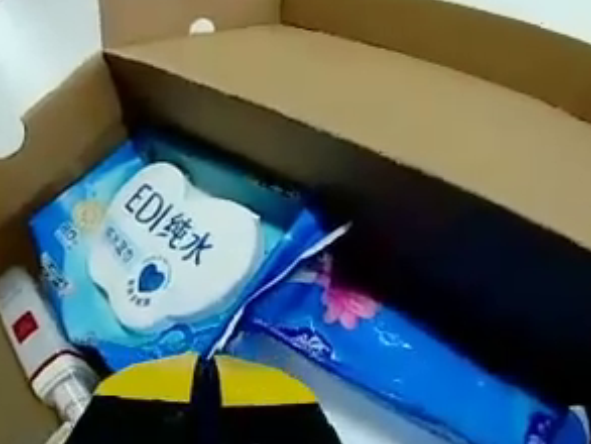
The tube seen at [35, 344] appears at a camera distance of 17.4 cm.
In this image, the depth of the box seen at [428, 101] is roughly 16.7 cm.
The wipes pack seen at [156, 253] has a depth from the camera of 18.5 cm.
